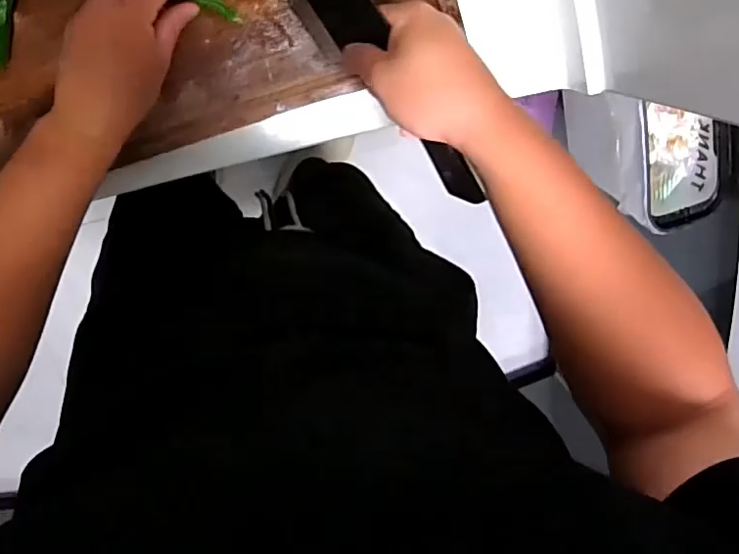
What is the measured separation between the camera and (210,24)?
39.3 cm

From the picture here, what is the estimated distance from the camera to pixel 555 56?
0.497 m

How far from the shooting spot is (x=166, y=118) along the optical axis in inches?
16.30

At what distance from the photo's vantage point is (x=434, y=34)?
32.2 centimetres
